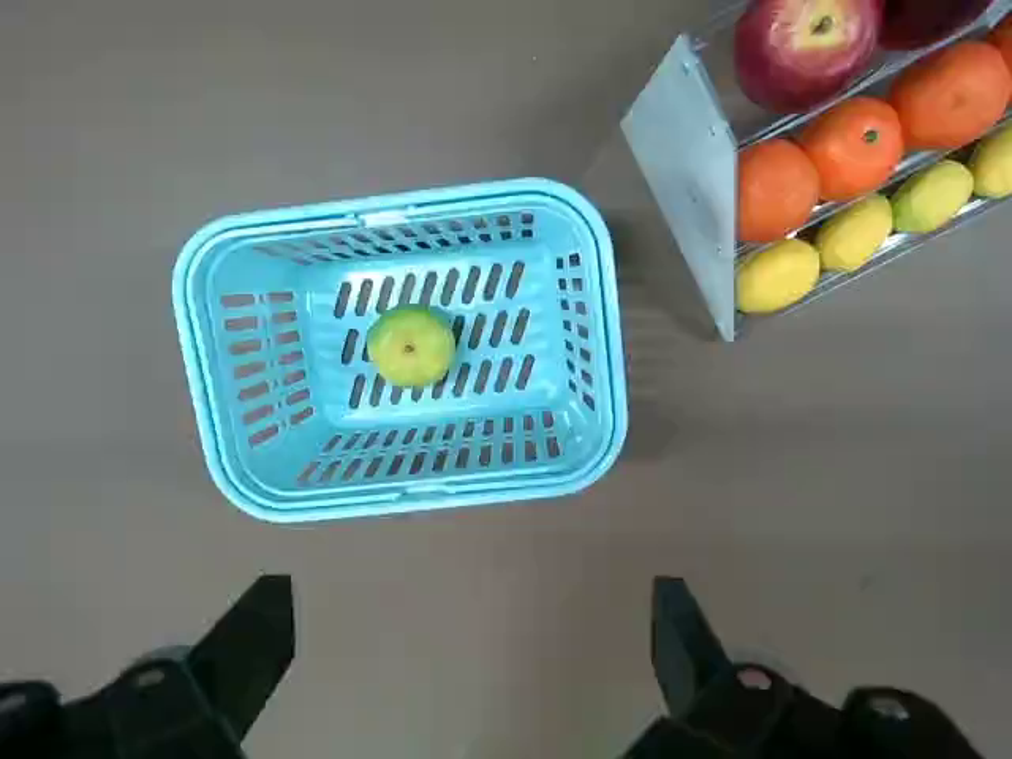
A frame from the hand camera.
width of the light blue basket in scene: 0.319 metres
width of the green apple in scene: 0.080 metres
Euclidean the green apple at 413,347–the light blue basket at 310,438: 0.137 metres
